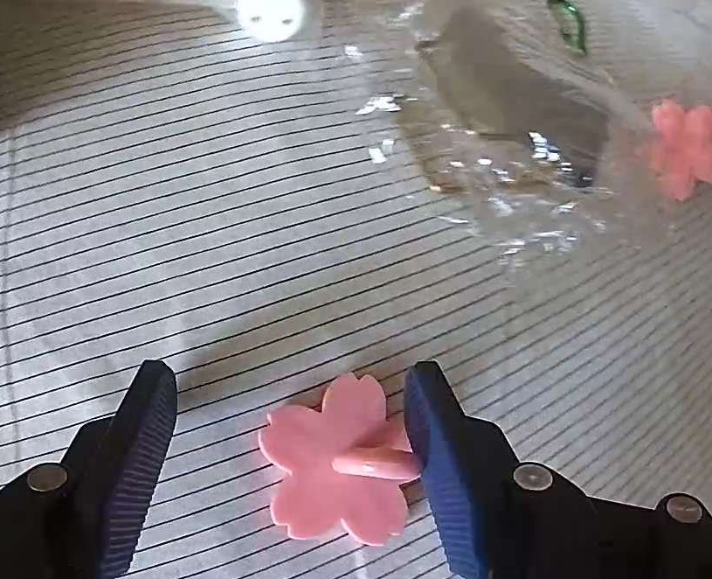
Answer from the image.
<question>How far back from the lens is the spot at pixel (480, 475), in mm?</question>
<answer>Roughly 84mm</answer>
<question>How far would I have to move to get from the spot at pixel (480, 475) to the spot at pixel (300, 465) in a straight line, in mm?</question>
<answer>Roughly 57mm</answer>
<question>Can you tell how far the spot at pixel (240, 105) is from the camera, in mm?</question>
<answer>Roughly 162mm</answer>
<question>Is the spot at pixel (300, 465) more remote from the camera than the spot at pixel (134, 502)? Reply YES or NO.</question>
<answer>YES</answer>
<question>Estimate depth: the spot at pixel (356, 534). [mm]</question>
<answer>Roughly 126mm</answer>
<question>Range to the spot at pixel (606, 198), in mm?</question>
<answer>Roughly 199mm</answer>
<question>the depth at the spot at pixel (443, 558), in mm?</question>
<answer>Roughly 134mm</answer>
